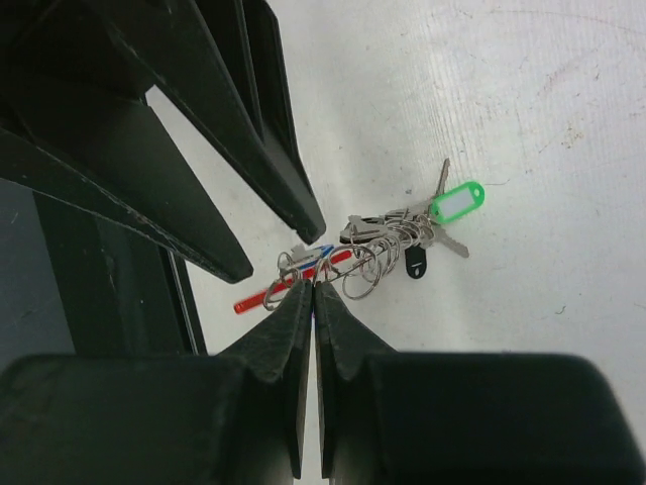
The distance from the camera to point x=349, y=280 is 0.351 meters.
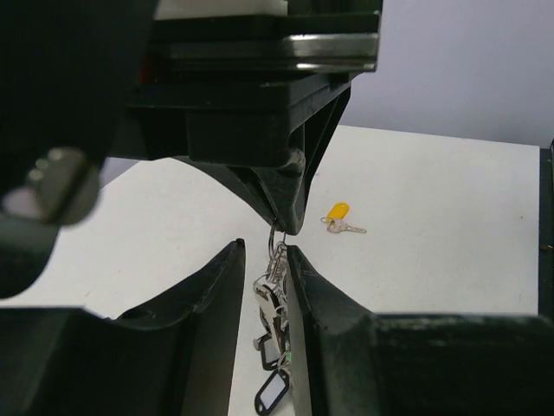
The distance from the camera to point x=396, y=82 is 0.652 meters.
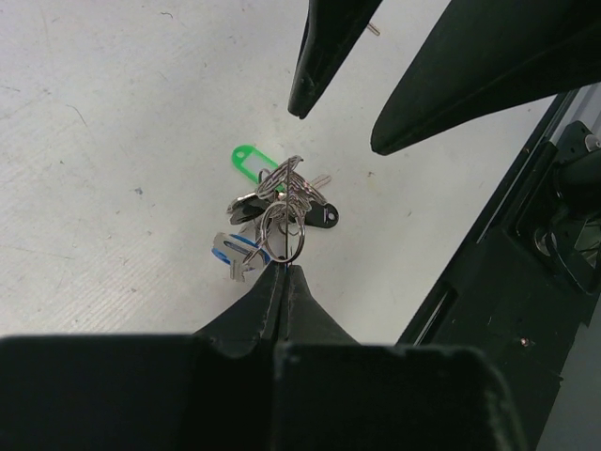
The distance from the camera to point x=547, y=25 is 0.064 meters.
